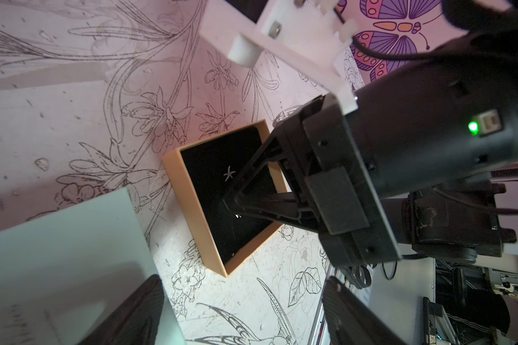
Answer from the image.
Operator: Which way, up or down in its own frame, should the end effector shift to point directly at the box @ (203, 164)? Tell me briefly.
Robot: Shift up.
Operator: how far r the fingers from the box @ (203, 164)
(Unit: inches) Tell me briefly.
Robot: The box @ (203, 164) lies roughly 3.2 in from the fingertips.
